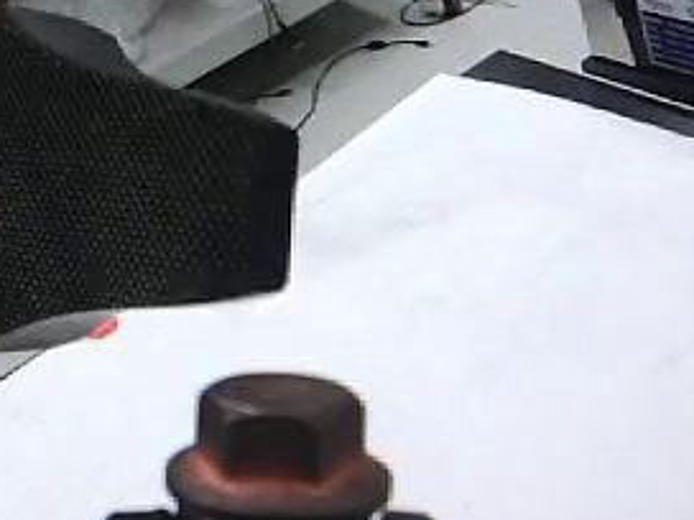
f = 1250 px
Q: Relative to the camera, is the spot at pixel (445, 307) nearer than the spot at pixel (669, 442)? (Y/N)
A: N
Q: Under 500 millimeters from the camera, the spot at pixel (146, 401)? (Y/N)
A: N
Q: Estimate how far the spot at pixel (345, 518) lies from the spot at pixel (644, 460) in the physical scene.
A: 432 millimeters
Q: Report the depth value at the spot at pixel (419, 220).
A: 714 millimeters
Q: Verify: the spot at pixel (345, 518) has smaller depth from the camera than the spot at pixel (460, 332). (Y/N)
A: Y
